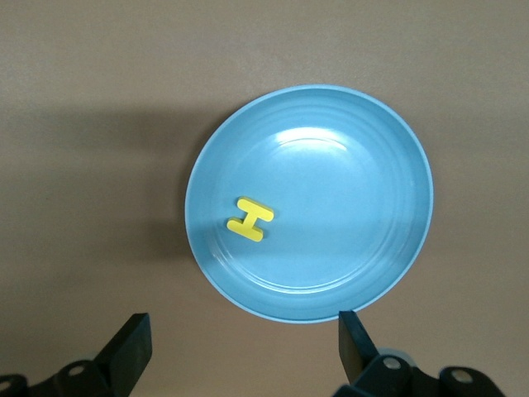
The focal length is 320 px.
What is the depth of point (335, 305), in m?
0.282
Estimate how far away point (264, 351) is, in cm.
31.3
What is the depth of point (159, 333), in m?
0.298
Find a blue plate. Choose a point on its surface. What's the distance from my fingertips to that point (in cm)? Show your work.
Where the fingertips would meet: pixel (245, 316), depth ≈ 16.4 cm
Blue plate: pixel (324, 156), depth ≈ 26.0 cm
Ahead = object depth - fingertip depth = 26.0 - 16.4 = 9.6 cm
Right of the fingertips ≈ 5.8 cm
Down from the fingertips ≈ -9.5 cm
Straight-line distance = √(ahead² + right² + down²) = √(9.6² + 5.8² + (-9.5)²) = 14.7 cm
